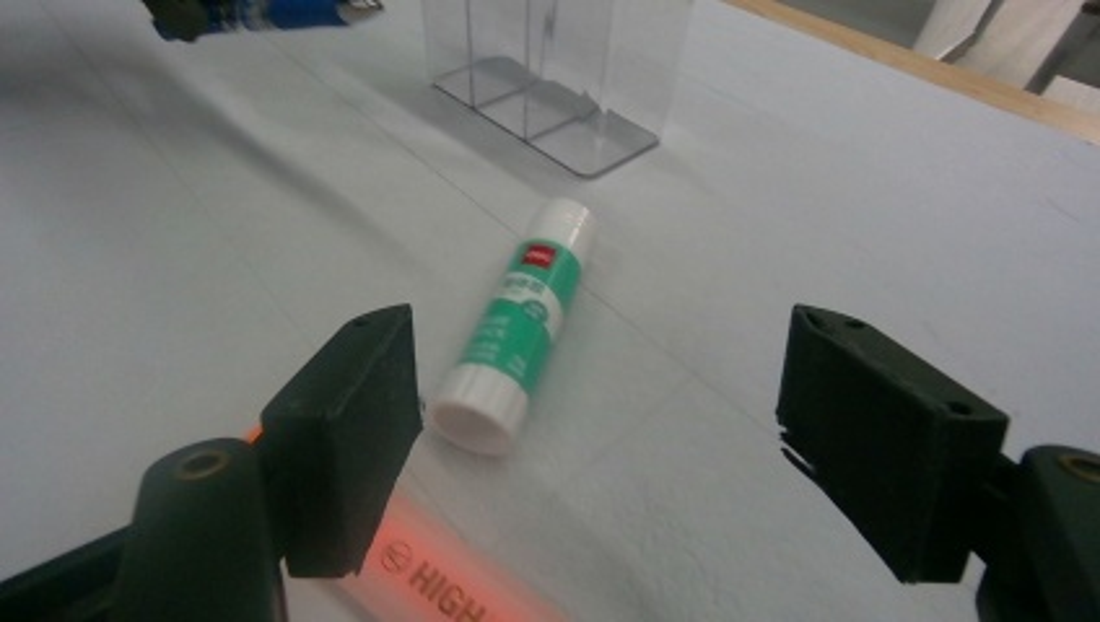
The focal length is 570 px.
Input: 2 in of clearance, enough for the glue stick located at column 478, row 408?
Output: yep
